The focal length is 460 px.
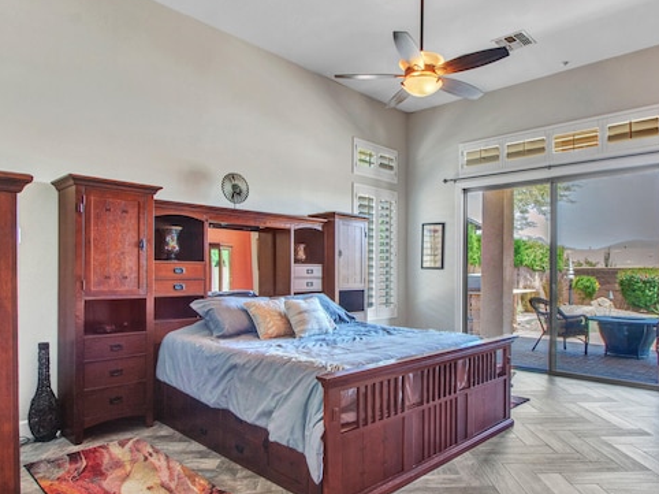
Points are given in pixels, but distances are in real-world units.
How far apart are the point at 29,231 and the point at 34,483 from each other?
176cm

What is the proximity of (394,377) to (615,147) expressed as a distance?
386 centimetres

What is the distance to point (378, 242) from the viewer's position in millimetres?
6188

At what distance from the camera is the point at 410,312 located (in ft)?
21.5

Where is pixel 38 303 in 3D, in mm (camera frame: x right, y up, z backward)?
(-2147, -425, -3602)

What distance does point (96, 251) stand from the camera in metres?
3.45

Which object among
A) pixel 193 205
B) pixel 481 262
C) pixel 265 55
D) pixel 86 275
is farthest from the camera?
pixel 481 262

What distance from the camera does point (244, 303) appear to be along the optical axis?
153 inches

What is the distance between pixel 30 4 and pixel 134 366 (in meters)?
2.78

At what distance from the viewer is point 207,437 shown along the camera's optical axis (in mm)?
3231

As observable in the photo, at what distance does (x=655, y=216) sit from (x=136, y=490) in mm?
5131

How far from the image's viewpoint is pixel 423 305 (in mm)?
6379

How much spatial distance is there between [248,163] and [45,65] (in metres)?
1.81

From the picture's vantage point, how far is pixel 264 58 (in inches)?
199

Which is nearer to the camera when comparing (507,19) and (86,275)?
(86,275)

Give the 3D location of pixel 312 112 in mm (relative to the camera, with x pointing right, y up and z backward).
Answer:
(-184, 1576, -5527)

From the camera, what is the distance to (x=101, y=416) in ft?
11.4

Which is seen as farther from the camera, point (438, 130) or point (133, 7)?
point (438, 130)

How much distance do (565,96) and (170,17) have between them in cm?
421

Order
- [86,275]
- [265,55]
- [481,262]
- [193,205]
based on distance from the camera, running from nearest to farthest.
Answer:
[86,275], [193,205], [265,55], [481,262]

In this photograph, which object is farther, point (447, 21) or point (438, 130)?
point (438, 130)

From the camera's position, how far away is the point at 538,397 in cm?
424

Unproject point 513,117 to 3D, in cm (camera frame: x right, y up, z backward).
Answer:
(228, 160, -555)
